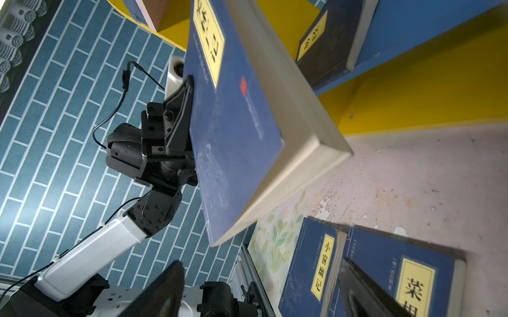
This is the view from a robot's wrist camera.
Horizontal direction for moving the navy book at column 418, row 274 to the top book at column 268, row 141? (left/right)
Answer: Left
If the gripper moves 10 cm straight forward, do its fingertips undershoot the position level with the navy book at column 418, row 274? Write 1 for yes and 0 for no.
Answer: 0
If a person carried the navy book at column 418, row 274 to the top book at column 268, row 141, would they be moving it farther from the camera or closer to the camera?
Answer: Closer
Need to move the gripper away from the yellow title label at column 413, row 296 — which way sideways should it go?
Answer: Left
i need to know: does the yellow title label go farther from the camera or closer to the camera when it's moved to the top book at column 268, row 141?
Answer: Closer
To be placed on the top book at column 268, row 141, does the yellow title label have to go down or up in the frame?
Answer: Up
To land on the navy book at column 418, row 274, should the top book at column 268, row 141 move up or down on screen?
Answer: Down
